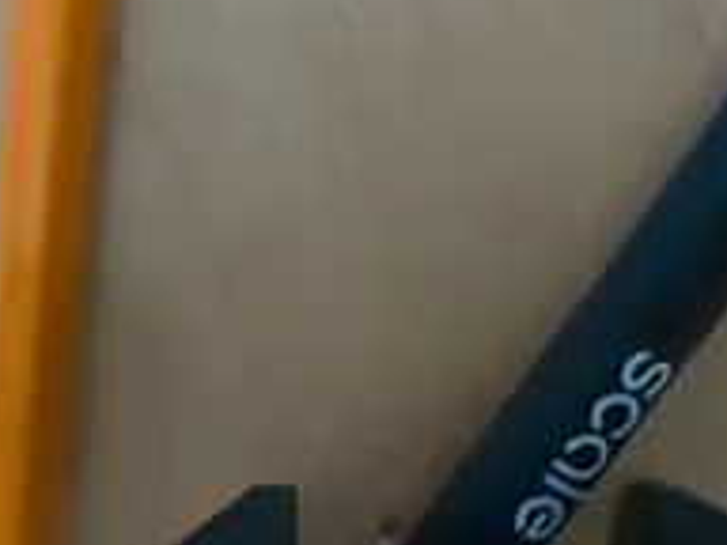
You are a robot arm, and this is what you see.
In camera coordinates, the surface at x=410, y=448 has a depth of 4in.
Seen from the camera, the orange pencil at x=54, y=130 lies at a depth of 4in.
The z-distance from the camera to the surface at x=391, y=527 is 4in.
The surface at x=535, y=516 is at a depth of 4in.
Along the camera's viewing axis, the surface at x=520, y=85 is 4in out.
